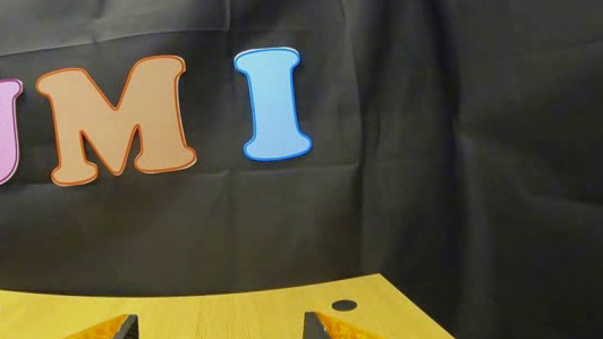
Input: Could you check if the point at x=327, y=195 is closer to the camera than 500mm?
Output: nope
Input: Could you check if the point at x=426, y=99 is closer to the camera than 400mm?
Output: nope
Input: distance camera the point at x=489, y=299
Use millimetres. Roughly is fine. Number only.
Output: 910
Input: At what distance from the camera does the point at x=405, y=116 appear? Use millimetres. Roughly is fine. Number only.
Output: 959
Input: Say how far the point at x=426, y=99 is from the point at x=22, y=91. Use millimetres. Roughly is fine. Number only.
Output: 1061
Input: Let me know the depth of the point at x=22, y=91. Use millimetres. Roughly is fine. Number only.
Output: 725
